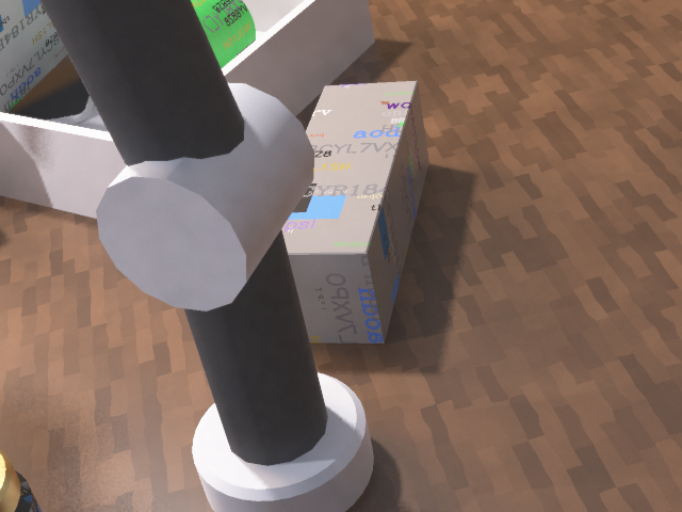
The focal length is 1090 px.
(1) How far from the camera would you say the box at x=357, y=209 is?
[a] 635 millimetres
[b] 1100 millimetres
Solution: a
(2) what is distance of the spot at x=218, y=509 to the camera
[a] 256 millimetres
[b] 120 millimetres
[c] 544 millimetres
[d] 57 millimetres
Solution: c
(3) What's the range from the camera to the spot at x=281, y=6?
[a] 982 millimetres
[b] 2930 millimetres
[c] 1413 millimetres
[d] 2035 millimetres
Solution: a
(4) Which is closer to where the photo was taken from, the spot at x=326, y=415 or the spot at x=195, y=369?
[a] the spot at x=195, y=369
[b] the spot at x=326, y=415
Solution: b
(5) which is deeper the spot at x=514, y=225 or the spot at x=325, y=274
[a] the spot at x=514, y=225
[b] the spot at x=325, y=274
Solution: a
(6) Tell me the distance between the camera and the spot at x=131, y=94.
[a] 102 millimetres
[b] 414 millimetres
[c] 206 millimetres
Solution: b
